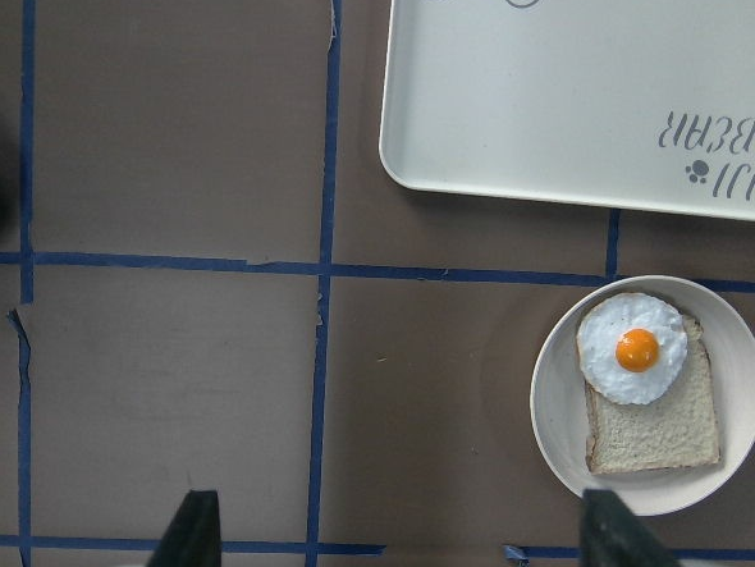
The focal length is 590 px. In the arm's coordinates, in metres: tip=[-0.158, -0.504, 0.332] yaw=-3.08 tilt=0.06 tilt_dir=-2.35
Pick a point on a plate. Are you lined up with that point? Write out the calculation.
Plate: pixel (650, 492)
Going straight down, the gripper lands at: (347, 333)
Error right in the picture: about 0.255 m
Error up in the picture: about -0.139 m
Picture right, in the arm's axes = (cos(yaw), sin(yaw)) = (cos(-3.08), sin(-3.08)) = (-0.998, -0.062)
Picture up, in the arm's axes = (-sin(yaw), cos(yaw)) = (0.062, -0.998)
Move = error right * picture right + error up * picture up = 0.255 * (-0.998, -0.062) + (-0.139) * (0.062, -0.998) = (-0.263, 0.123) m
Target = tip + move = (-0.158, -0.504) + (-0.263, 0.123) = (-0.421, -0.381) m
Length of the move = sqrt((-0.263)^2 + 0.123^2) = 0.290 m
Lined up (within 0.02 m)? 0.290 >= 0.02, so no
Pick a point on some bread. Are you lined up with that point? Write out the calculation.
Bread: pixel (671, 431)
Going straight down, the gripper lands at: (347, 333)
Error right in the picture: about 0.269 m
Error up in the picture: about -0.086 m
Picture right, in the arm's axes = (cos(yaw), sin(yaw)) = (cos(-3.08), sin(-3.08)) = (-0.998, -0.062)
Picture up, in the arm's axes = (-sin(yaw), cos(yaw)) = (0.062, -0.998)
Move = error right * picture right + error up * picture up = 0.269 * (-0.998, -0.062) + (-0.086) * (0.062, -0.998) = (-0.274, 0.069) m
Target = tip + move = (-0.158, -0.504) + (-0.274, 0.069) = (-0.432, -0.435) m
Length of the move = sqrt((-0.274)^2 + 0.069^2) = 0.283 m
Lined up (within 0.02 m)? 0.283 >= 0.02, so no
